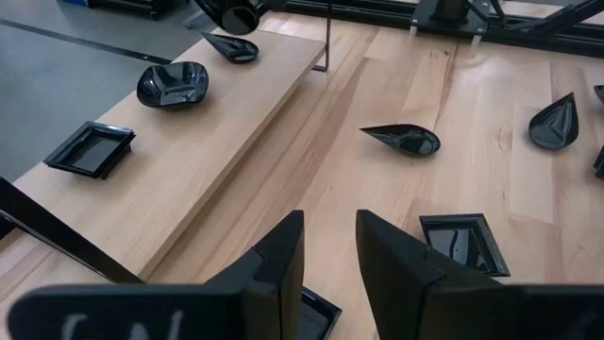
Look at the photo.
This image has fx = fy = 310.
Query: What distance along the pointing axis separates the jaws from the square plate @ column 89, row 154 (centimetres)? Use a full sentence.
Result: The approach depth from the fingertips to the square plate @ column 89, row 154 is about 20.4 cm.
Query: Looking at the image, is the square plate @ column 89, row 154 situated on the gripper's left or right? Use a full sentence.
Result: Relative to the end effector, the square plate @ column 89, row 154 falls on the left.
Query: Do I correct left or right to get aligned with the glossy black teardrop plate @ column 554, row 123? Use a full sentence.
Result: From the hand's current position, the glossy black teardrop plate @ column 554, row 123 is to the right.
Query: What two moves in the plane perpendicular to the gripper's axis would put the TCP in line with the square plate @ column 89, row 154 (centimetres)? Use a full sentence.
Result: The gripper should go 23.4 cm to the left and 3.4 cm down.
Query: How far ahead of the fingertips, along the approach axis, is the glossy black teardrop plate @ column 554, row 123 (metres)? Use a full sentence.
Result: Counting only the direction the gripper points, the glossy black teardrop plate @ column 554, row 123 is ahead of the jaw tips by 0.273 m.
